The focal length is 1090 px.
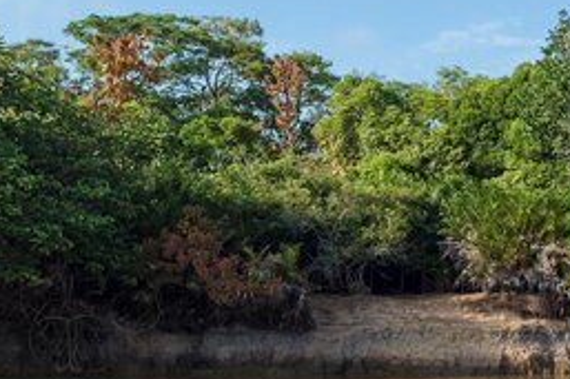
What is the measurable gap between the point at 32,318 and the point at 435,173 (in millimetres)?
12658

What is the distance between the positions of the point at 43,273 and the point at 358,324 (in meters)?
6.58

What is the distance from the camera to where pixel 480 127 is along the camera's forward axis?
100ft

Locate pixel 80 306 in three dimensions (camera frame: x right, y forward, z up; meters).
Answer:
(-4.10, 22.22, -2.36)

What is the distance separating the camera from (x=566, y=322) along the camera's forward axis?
2286 centimetres

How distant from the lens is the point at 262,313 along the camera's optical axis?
22737 millimetres

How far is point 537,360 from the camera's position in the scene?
22555 millimetres

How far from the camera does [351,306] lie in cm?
2381

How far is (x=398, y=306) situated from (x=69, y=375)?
281 inches

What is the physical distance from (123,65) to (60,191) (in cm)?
1524

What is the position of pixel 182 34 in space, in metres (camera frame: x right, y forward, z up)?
(-4.19, 44.83, 6.40)

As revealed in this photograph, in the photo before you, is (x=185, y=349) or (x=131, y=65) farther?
(x=131, y=65)

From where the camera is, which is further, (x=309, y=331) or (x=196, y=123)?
(x=196, y=123)

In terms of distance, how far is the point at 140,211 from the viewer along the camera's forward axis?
22498 millimetres

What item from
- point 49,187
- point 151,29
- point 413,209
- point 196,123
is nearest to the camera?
point 49,187

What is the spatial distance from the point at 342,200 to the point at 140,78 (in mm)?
16516

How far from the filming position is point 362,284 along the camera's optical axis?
984 inches

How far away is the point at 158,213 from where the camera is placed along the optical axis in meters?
22.7

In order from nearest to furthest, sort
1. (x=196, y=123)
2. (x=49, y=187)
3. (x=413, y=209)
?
(x=49, y=187), (x=413, y=209), (x=196, y=123)

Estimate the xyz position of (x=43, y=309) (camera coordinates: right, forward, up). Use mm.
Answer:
(-4802, 22014, -2375)

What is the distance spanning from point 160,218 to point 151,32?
23453 mm

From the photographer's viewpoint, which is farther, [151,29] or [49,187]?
[151,29]

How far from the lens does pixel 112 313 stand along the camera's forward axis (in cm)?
2259
